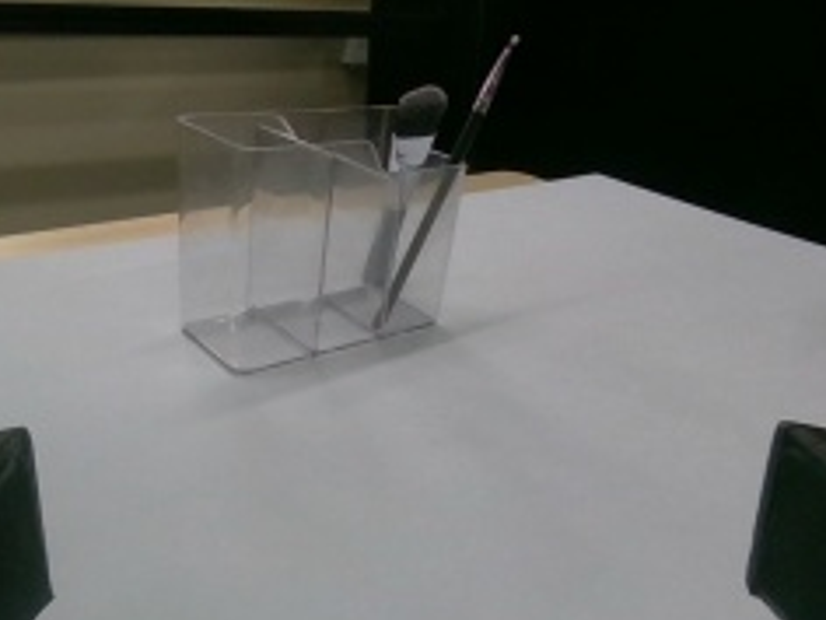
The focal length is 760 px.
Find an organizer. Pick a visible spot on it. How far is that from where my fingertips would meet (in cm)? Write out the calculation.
Where the fingertips would meet: pixel (388, 457), depth ≈ 11.4 cm
Organizer: pixel (299, 211), depth ≈ 31.5 cm
Forward = object depth - fingertip depth = 31.5 - 11.4 = 20.1 cm
Right of the fingertips ≈ -2.0 cm
Down from the fingertips ≈ -8.8 cm
Straight-line distance = √(forward² + right² + down²) = √(20.1² + (-2.0)² + (-8.8)²) = 22.0 cm
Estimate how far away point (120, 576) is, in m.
0.232
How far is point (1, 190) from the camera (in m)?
1.459
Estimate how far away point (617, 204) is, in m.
0.641
